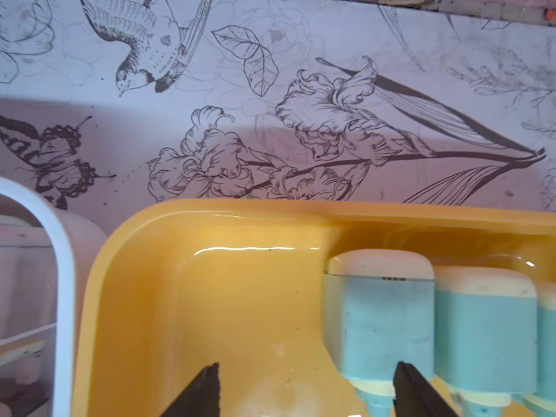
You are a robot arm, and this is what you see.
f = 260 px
> which direction does the yellow tray seen at (206, 281) need to be dragged to reach the mint-collared sharpener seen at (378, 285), right or left?
right
> So to get the yellow tray seen at (206, 281) to the mint-collared sharpener, are we moving it closer to the camera or farther from the camera?
closer
